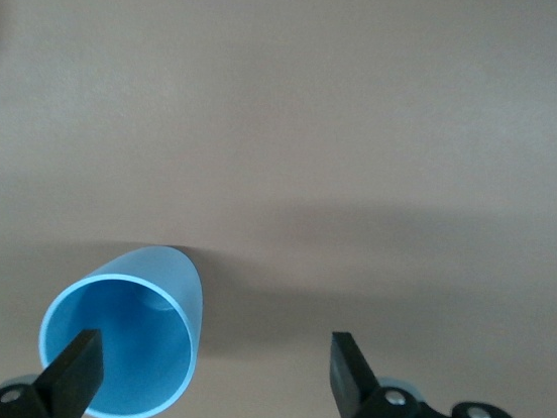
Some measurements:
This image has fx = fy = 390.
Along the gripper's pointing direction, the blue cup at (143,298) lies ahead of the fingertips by 132 mm.
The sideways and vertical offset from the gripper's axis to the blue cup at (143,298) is 66 mm to the left and 31 mm down.
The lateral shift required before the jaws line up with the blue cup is 66 mm to the left.
